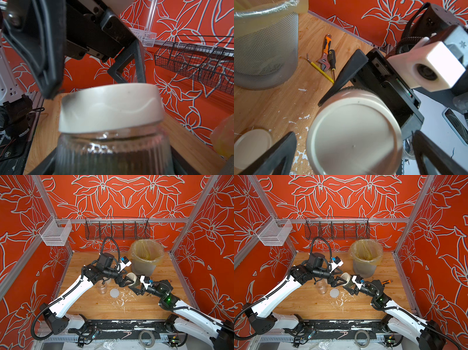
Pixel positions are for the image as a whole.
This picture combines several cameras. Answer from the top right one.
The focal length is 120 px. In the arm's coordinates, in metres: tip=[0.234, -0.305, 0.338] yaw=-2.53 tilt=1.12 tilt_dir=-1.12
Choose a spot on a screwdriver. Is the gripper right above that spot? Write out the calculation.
Screwdriver: pixel (332, 60)
Spot straight below the gripper: (353, 136)
Gap right in the picture ≈ 0.002 m
Gap up in the picture ≈ 0.313 m
Picture right, in the arm's axes = (cos(yaw), sin(yaw)) = (cos(-2.53), sin(-2.53)) = (-0.819, -0.574)
Picture up, in the arm's axes = (-sin(yaw), cos(yaw)) = (0.574, -0.819)
Move = gap right * picture right + gap up * picture up = 0.002 * (-0.819, -0.574) + 0.313 * (0.574, -0.819) = (0.178, -0.257) m
New position = tip + move = (0.234, -0.305) + (0.178, -0.257) = (0.412, -0.562) m
Distance to move = sqrt(0.178^2 + (-0.257)^2) = 0.313 m
Lined up (within 0.02 m)? 0.313 >= 0.02, so no
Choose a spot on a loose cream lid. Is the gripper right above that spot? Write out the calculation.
Loose cream lid: pixel (251, 148)
Spot straight below the gripper: (353, 136)
Gap right in the picture ≈ -0.169 m
Gap up in the picture ≈ 0.008 m (as if seen from straight overhead; perspective puts the point's pixel below the landing spot)
Picture right, in the arm's axes = (cos(yaw), sin(yaw)) = (cos(-2.53), sin(-2.53)) = (-0.819, -0.574)
Picture up, in the arm's axes = (-sin(yaw), cos(yaw)) = (0.574, -0.819)
Move = gap right * picture right + gap up * picture up = -0.169 * (-0.819, -0.574) + 0.008 * (0.574, -0.819) = (0.143, 0.090) m
New position = tip + move = (0.234, -0.305) + (0.143, 0.090) = (0.377, -0.215) m
Distance to move = sqrt(0.143^2 + 0.090^2) = 0.169 m
Lined up (within 0.02 m)? 0.169 >= 0.02, so no
